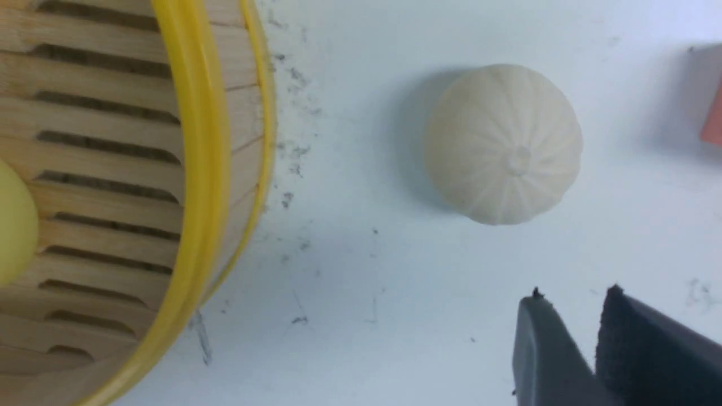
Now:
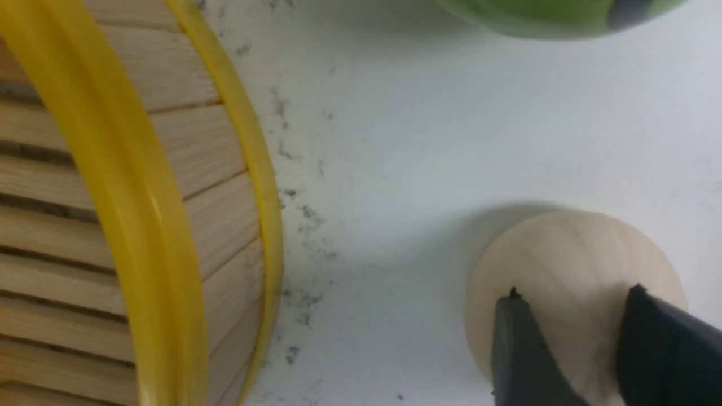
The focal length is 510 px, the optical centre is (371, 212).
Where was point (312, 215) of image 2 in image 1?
[299, 77]
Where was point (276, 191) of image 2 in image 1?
[269, 55]
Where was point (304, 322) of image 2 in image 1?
[296, 171]
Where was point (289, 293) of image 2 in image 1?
[282, 146]
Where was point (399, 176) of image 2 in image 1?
[368, 39]
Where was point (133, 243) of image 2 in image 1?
[177, 41]
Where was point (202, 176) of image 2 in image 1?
[217, 17]
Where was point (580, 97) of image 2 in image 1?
out of view
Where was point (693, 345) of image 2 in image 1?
on the gripper
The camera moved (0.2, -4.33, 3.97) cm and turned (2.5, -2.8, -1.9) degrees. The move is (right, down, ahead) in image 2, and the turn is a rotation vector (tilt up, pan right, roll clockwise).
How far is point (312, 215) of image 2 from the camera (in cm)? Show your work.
Match in image 1: (299, 77)
Lens distortion: small
Without the rotation = (299, 77) rotated by (-2.5, 2.8, 1.9) degrees = (329, 99)
Parallax in y = 99 − 215 = -116 px
Pixels from centre = 99 − 212 = -113 px
Depth = (focal length × move down − pixels from centre × move ahead) / parallax = (510 × (-4.33) − (-113) × 3.97) / (-116) = (-2208.3 − (-448.61)) / (-116) = -1759.69 / (-116) = 15.2 cm
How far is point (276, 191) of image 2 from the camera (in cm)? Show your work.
Match in image 1: (269, 55)
Lens distortion: small
Without the rotation = (269, 55) rotated by (-2.5, 2.8, 1.9) degrees = (301, 77)
Parallax in y = 77 − 191 = -114 px
Pixels from centre = 77 − 212 = -135 px
Depth = (focal length × move down − pixels from centre × move ahead) / parallax = (510 × (-4.33) − (-135) × 3.97) / (-114) = (-2208.3 − (-535.95)) / (-114) = -1672.35 / (-114) = 14.7 cm
